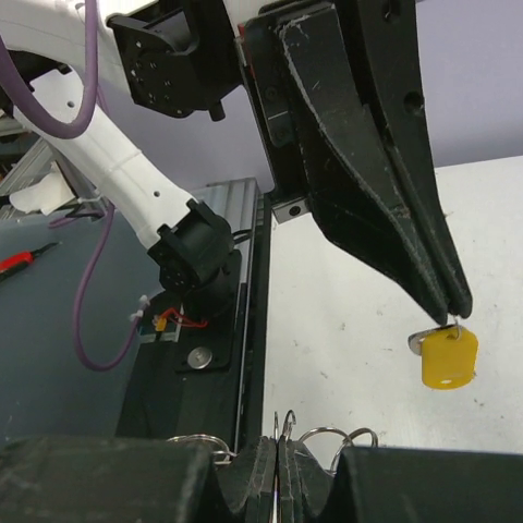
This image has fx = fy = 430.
What does the yellow key located at (449, 348) measure across? Roughly is fine.

2cm

